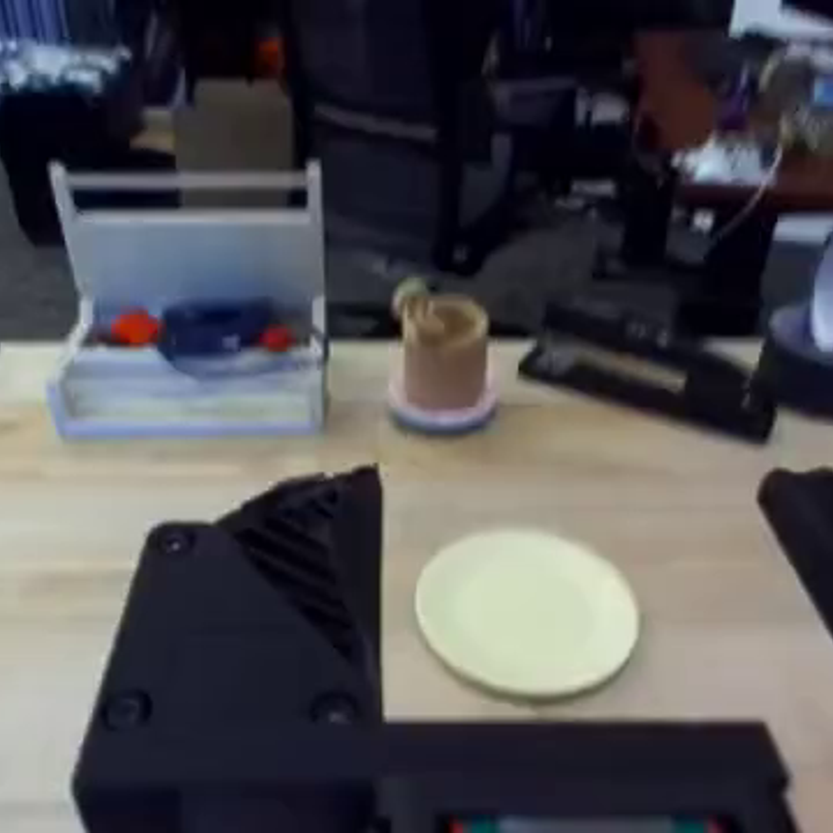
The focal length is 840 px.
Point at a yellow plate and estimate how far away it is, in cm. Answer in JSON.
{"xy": [524, 602], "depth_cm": 45.5}
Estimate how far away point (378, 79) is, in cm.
183.6
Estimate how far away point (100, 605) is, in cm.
45.3
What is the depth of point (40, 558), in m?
0.482
